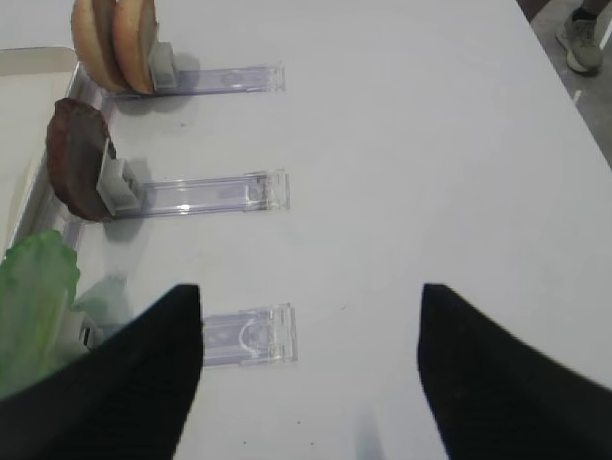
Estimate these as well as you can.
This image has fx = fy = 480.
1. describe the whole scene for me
A white tabletop has play-food-like items along its left side: tan bun-like pieces, a brown patty-like disc and a green leafy piece, each next to a small white block. Clear plastic strips extend from them across the table, and the edge of a pale tray is at the far left. Two dark gripper fingers come in from the bottom, and someone's shoe is visible at the top right.
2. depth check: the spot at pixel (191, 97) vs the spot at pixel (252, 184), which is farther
spot at pixel (191, 97)
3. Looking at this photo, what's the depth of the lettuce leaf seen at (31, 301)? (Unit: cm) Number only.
27.4
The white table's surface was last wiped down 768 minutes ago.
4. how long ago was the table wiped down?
It was wiped down 768 minutes ago.
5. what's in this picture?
A gripper's view of a white table with burger-ingredient-like items on clear plastic strips along the left side.
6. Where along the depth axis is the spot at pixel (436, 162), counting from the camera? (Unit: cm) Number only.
41.5
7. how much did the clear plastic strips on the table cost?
Can't tell the price of the strips from a photo.
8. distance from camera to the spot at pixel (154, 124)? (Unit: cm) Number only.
45.6
